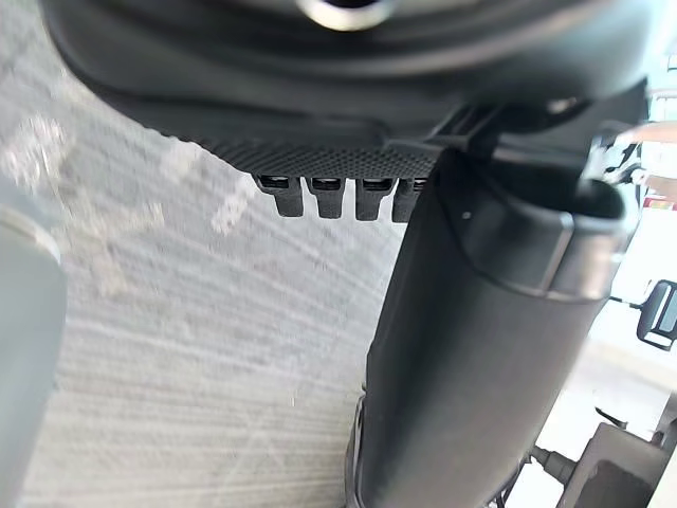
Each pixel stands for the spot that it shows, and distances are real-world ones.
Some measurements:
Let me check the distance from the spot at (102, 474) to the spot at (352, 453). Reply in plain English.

Straight-line distance, the spot at (102, 474) to the spot at (352, 453): 81.4 centimetres.

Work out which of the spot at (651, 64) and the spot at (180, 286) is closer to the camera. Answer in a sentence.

Weighing the spot at (651, 64) against the spot at (180, 286) for camera distance, the nearer is the spot at (651, 64).

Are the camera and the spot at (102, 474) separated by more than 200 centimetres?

No.

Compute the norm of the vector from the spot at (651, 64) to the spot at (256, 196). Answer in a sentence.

The spot at (651, 64) and the spot at (256, 196) are 66.9 centimetres apart.

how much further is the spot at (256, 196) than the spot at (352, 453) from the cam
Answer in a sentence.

Measured from the camera, the spot at (256, 196) sits behind the spot at (352, 453) by 56.6 centimetres.

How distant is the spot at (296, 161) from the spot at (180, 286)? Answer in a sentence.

Between the spot at (180, 286) and the spot at (296, 161), the distance is 62.5 centimetres.

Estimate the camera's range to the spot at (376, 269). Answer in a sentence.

The spot at (376, 269) has a depth from the camera of 96.6 centimetres.

